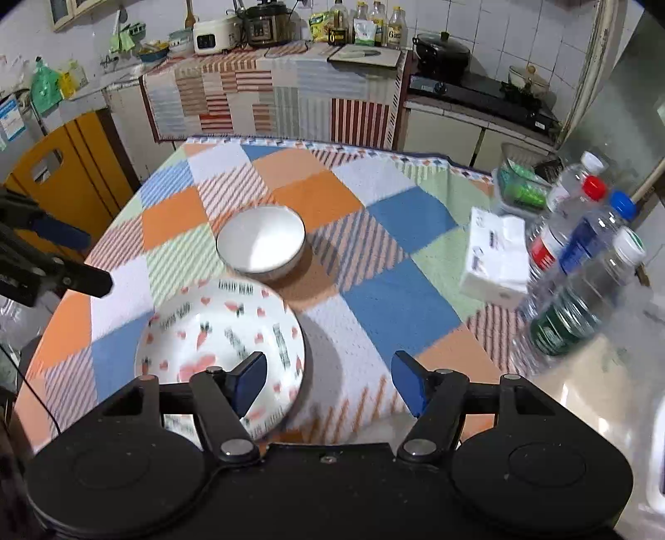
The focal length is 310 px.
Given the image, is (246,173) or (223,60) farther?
(223,60)

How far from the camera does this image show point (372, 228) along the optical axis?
1.536 ft

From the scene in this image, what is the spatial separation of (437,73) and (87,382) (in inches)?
60.79

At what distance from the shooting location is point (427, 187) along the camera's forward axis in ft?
1.711

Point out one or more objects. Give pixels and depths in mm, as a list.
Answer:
- table (398, 299): 397 mm
- stove (481, 94): 973 mm
- tissue pack (496, 258): 364 mm
- kitchen counter (270, 87): 1129 mm

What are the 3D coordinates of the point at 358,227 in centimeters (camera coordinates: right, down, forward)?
(4.6, -9.6, 46.9)

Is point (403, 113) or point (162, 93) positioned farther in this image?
point (162, 93)

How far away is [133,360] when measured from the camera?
1.152ft

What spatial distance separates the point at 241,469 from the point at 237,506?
0.40 inches

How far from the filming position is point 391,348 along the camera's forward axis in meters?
0.359

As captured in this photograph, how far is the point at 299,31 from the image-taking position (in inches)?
46.63

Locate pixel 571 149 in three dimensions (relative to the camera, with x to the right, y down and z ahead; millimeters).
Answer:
(855, -494, 753)

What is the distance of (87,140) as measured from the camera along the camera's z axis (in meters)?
0.509

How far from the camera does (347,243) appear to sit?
0.452 m

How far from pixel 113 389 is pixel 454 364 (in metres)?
0.439

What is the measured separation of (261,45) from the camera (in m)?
1.117

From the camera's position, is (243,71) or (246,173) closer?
(246,173)

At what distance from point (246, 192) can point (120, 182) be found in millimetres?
419
